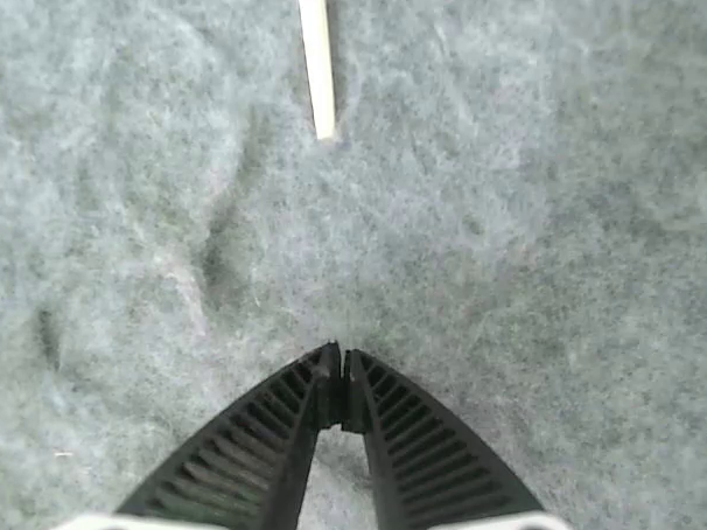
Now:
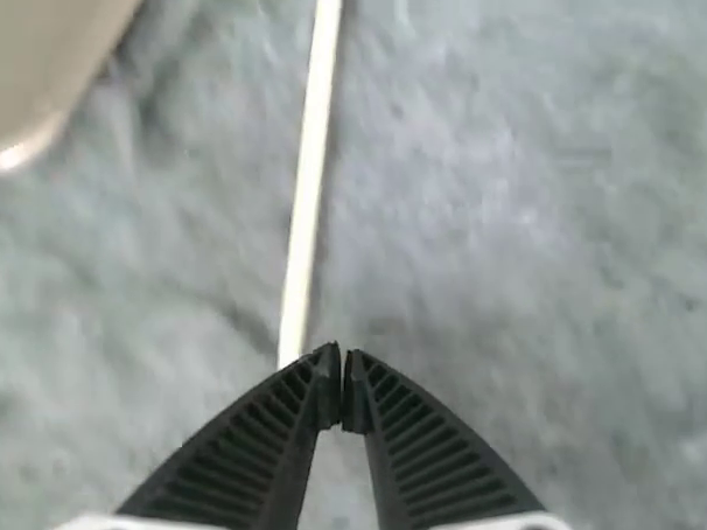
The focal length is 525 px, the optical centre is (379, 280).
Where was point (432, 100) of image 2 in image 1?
[504, 212]
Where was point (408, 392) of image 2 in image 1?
on the gripper
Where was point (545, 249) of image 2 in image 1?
[654, 355]
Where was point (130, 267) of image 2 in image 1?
hidden
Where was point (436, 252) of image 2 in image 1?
[531, 374]
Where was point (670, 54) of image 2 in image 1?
out of view
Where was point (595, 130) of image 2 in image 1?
[698, 215]
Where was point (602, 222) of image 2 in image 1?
out of view
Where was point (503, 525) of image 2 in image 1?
on the gripper
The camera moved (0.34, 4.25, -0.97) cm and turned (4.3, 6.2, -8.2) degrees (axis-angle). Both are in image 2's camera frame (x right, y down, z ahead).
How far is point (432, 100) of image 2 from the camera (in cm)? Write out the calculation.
In image 1: (504, 212)
Lens distortion: small
With the camera's turn undone = (504, 212) rotated by (-4.3, -6.2, 8.2) degrees = (450, 267)
Shift in y = 267 − 100 = 167 px
Pixels from centre = 267 − 280 = -13 px
Depth = (focal length × move down − pixels from centre × move ahead) / shift = (525 × 4.25 − (-13) × (-0.97)) / 167 = (2231.25 − 12.61) / 167 = 2218.64 / 167 = 13.3 cm
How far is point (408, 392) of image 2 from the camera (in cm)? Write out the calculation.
In image 1: it moves with the camera, so can't triangulate
Depth ≈ 10.9 cm
